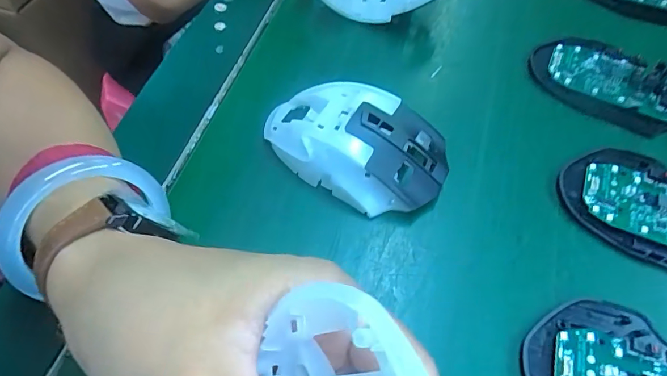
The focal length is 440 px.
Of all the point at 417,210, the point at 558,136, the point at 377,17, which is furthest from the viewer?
the point at 377,17

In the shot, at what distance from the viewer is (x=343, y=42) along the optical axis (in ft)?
1.144

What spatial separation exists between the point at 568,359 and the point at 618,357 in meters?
0.026

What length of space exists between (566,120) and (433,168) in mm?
118

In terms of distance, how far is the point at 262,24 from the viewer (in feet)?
1.153

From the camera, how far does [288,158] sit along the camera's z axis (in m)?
0.268

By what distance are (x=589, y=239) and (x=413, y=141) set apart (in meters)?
0.117

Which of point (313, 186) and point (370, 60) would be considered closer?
point (313, 186)

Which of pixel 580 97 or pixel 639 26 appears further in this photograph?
pixel 639 26

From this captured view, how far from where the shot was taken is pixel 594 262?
9.70 inches

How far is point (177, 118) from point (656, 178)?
1.008 ft

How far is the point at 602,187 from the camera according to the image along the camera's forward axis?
265mm

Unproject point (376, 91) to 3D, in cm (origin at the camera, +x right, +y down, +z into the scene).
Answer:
(2.6, -5.9, 26.5)

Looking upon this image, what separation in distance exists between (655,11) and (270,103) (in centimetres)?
32.8

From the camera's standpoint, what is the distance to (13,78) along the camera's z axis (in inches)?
9.37

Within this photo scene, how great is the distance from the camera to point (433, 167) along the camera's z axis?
256 millimetres

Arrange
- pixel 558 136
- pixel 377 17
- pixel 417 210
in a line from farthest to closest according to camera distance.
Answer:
pixel 377 17, pixel 558 136, pixel 417 210

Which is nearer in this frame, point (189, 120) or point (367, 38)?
point (189, 120)

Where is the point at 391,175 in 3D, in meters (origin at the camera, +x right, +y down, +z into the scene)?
(0.033, -0.007, 0.249)

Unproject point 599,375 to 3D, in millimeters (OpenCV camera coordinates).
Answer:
(128, 90, 209)

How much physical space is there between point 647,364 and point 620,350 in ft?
0.042

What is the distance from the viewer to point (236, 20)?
0.350 m

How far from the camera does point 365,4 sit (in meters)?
0.333
